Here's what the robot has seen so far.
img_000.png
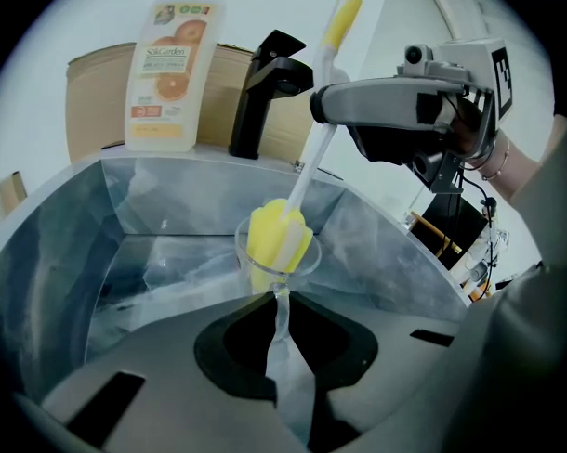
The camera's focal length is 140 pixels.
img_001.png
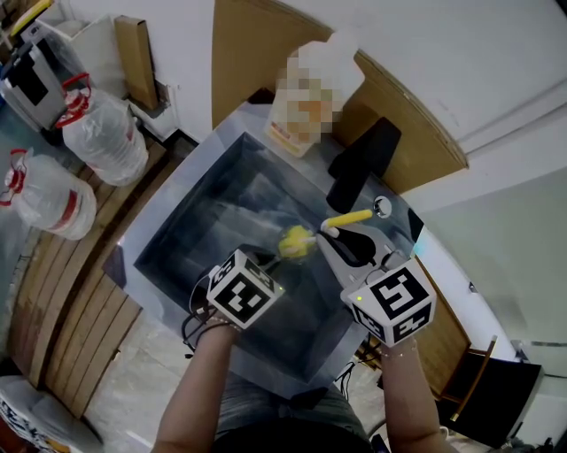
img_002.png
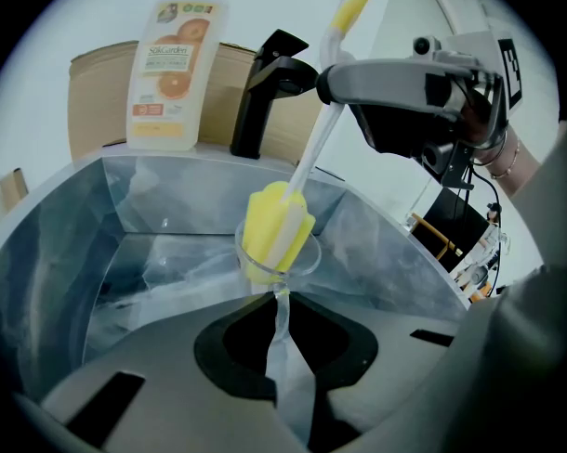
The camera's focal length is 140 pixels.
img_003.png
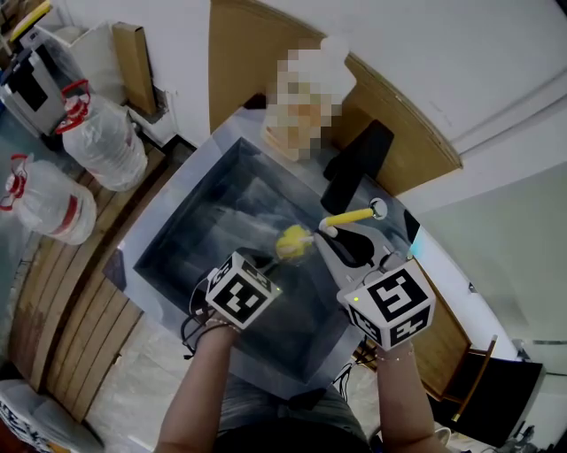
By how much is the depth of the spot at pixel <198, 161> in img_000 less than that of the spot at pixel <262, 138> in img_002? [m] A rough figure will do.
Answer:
0.05 m
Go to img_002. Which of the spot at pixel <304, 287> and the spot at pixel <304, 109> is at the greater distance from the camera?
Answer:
The spot at pixel <304, 109>
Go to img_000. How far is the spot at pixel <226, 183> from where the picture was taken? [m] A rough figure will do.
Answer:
Approx. 0.19 m
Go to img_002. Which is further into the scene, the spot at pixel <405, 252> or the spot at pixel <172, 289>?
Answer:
The spot at pixel <405, 252>
